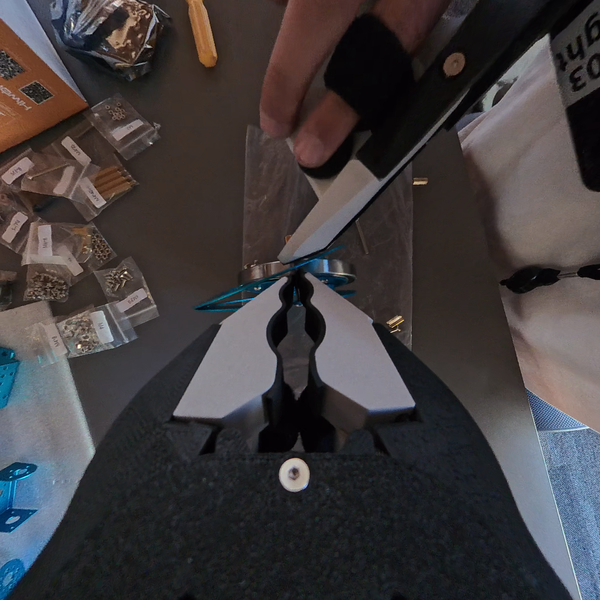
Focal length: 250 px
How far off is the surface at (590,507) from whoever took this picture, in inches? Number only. 42.3
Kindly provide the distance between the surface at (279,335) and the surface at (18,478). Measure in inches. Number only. 11.5
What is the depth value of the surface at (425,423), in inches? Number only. 2.5
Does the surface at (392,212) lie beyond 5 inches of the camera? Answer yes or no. yes
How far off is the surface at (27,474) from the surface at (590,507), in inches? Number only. 73.1
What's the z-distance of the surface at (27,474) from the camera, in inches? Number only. 8.7
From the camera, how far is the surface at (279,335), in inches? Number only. 4.1
